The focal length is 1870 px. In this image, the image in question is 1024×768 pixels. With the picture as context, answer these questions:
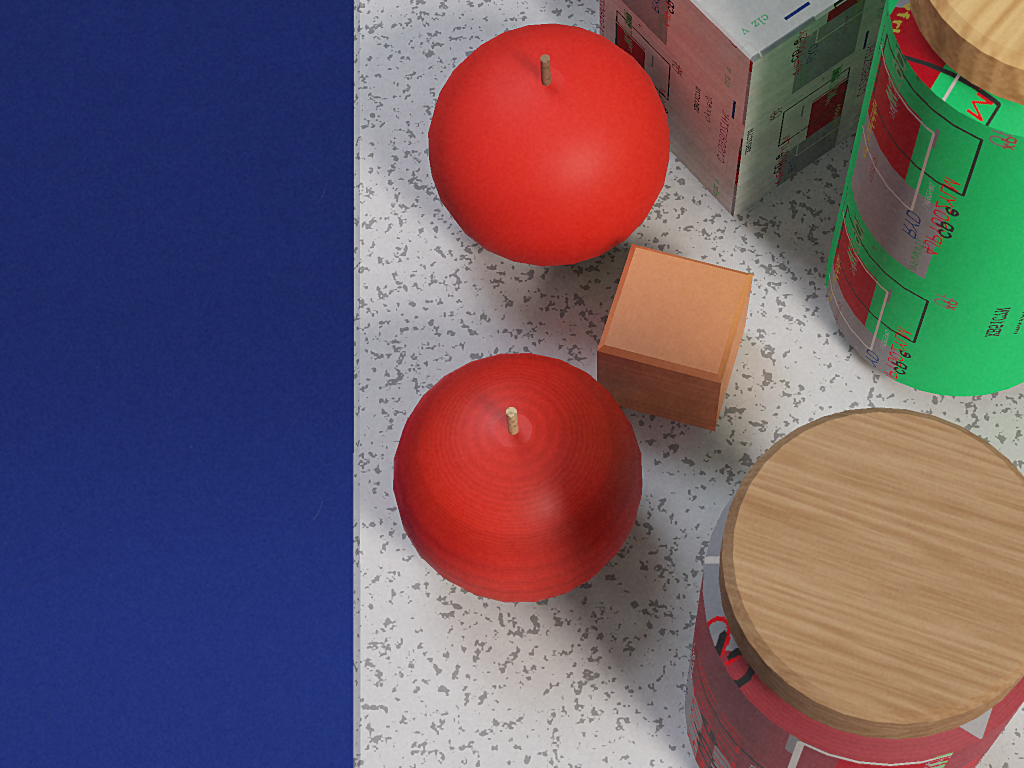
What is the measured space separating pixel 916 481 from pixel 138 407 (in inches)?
39.99

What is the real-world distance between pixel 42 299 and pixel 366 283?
0.895m

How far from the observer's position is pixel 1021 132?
0.385m

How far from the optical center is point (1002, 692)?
1.158ft

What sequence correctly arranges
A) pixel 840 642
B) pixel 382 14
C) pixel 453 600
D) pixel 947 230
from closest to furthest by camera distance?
pixel 840 642, pixel 947 230, pixel 453 600, pixel 382 14

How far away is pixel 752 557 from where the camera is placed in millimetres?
364

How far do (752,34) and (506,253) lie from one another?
0.087 metres

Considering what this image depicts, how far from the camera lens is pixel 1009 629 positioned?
0.355m

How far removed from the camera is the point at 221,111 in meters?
1.431

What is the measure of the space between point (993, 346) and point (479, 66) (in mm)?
150

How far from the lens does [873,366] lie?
500 millimetres

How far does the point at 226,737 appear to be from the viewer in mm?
1219

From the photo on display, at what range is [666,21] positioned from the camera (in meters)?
0.489

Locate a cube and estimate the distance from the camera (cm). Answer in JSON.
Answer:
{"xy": [673, 336], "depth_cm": 47.7}

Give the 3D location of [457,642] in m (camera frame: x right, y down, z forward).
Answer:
(-0.014, 0.066, 0.478)

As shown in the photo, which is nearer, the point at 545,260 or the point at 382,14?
the point at 545,260

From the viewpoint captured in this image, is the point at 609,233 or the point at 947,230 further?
the point at 609,233

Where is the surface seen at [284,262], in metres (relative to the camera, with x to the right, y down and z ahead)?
(-0.166, -0.089, 1.371)
